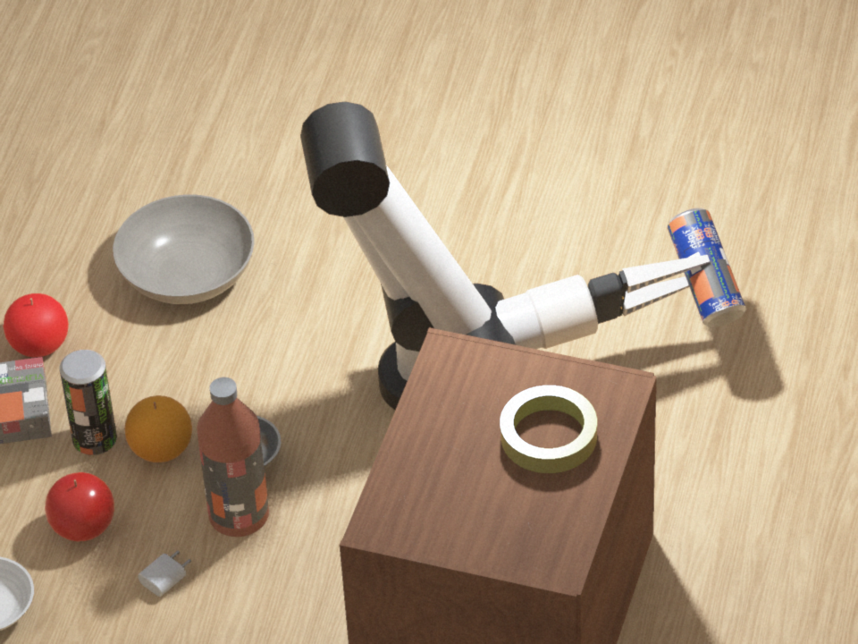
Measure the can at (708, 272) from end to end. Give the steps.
True size ≈ 13.9 cm
Edges: (685, 211), (727, 323)
Size in pixels = √((727 - 685)² + (323 - 211)²) = 120 px
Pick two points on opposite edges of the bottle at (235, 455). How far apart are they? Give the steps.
True size ≈ 6.8 cm
Edges: (201, 460), (261, 453)
Size in pixels = √((261 - 201)² + (460 - 453)²) = 60 px
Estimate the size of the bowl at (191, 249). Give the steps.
True size ≈ 17.0 cm
Edges: (113, 249), (252, 249)
Size in pixels = 252 - 113 = 139 px
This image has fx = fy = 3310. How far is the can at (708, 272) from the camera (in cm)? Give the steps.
Distance from the camera = focal length × true size / size in pixels = 3310 × 13.9 / 120 = 383.4 cm
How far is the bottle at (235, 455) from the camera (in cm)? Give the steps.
Distance from the camera = focal length × true size / size in pixels = 3310 × 6.8 / 60 = 375.1 cm
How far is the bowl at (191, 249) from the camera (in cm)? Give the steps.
Distance from the camera = focal length × true size / size in pixels = 3310 × 17.0 / 139 = 404.8 cm
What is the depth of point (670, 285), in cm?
389.8
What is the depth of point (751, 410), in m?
3.901
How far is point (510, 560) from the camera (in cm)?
341.7
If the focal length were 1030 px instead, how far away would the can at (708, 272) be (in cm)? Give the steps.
Distance from the camera = focal length × true size / size in pixels = 1030 × 13.9 / 120 = 119.3 cm
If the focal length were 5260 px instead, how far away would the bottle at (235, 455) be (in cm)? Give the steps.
Distance from the camera = focal length × true size / size in pixels = 5260 × 6.8 / 60 = 596.1 cm
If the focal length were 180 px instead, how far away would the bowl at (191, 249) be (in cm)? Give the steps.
Distance from the camera = focal length × true size / size in pixels = 180 × 17.0 / 139 = 22.0 cm
